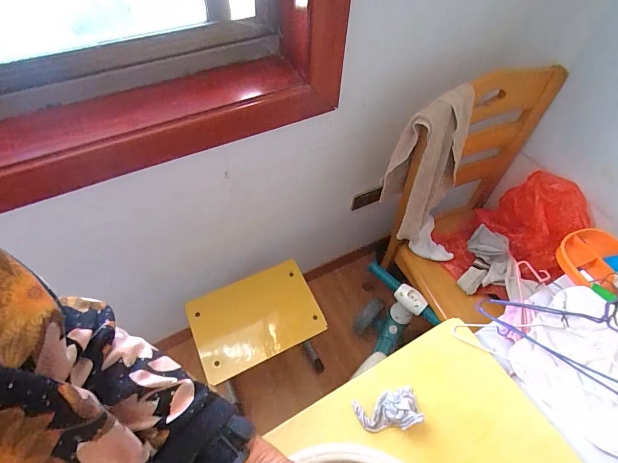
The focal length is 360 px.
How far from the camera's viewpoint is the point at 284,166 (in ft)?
2.88

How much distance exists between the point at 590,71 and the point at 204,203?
0.93 metres

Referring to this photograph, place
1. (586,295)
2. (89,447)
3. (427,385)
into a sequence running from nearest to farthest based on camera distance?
(89,447) < (427,385) < (586,295)

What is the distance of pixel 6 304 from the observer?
228mm

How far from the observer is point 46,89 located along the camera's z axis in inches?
22.74

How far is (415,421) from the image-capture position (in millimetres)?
522

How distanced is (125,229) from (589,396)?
91.5 cm

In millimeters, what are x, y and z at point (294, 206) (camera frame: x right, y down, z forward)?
(-42, -72, 1033)

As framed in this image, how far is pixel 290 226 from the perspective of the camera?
1094 millimetres

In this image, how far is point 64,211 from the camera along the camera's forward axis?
27.53 inches

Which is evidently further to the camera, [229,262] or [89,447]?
[229,262]

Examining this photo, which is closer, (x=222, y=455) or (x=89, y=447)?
(x=89, y=447)

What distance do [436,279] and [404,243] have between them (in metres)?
0.13

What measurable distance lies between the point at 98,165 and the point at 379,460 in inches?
24.30

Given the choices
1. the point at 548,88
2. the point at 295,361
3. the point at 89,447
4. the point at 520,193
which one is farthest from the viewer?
the point at 295,361

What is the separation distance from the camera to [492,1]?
0.62m

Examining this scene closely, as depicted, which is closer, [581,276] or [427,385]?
[427,385]

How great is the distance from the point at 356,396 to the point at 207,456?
318mm

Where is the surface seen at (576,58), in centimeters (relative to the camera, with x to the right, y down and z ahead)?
(59.4, -38.4, 78.7)

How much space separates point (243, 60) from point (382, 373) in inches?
24.76

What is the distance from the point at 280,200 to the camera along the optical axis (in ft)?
3.25

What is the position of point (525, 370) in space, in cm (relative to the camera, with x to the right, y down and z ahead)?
(38.5, 24.7, 63.2)

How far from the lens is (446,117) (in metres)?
0.71
